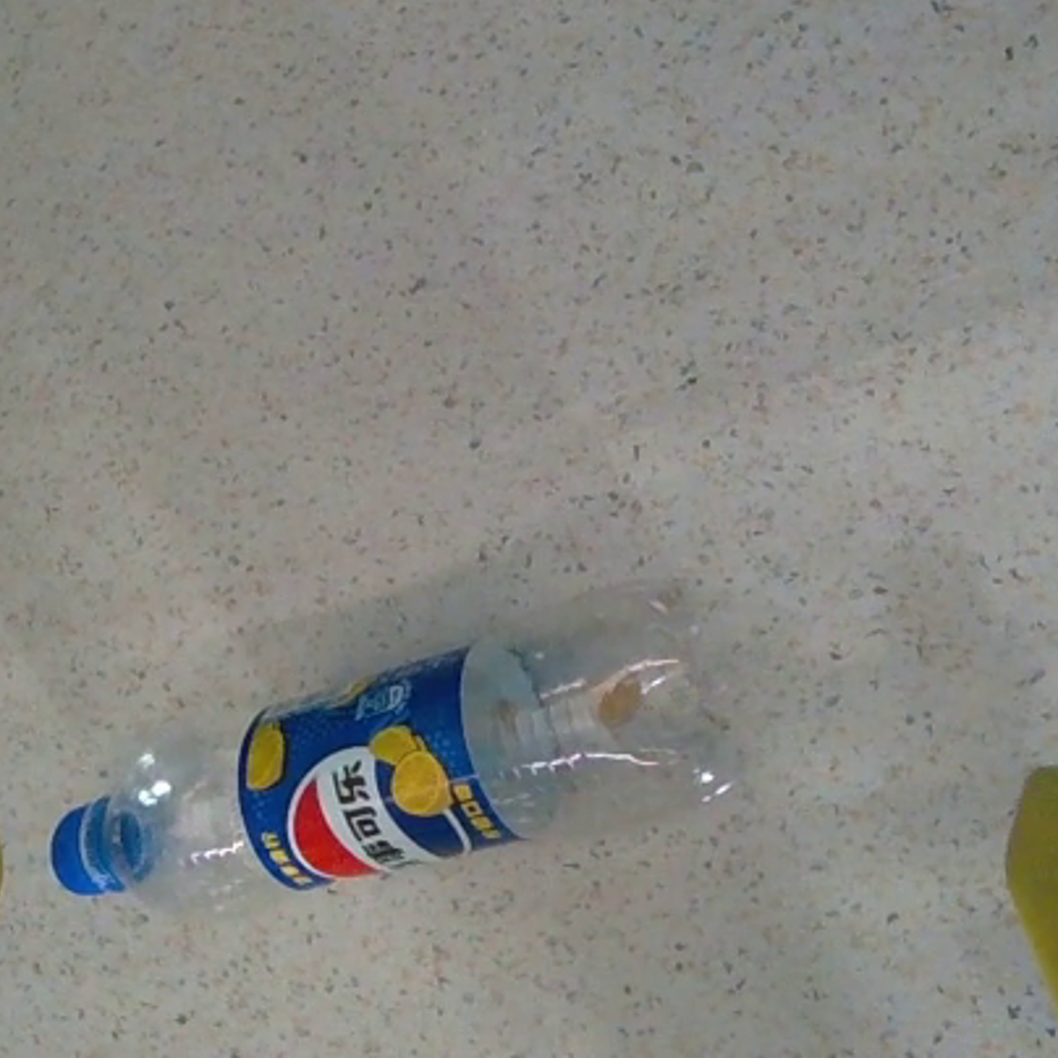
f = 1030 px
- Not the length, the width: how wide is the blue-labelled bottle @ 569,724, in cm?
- Roughly 5.2 cm.
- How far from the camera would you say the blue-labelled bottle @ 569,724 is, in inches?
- Roughly 12.5 in.
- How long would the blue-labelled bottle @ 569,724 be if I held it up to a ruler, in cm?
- Roughly 21.9 cm.
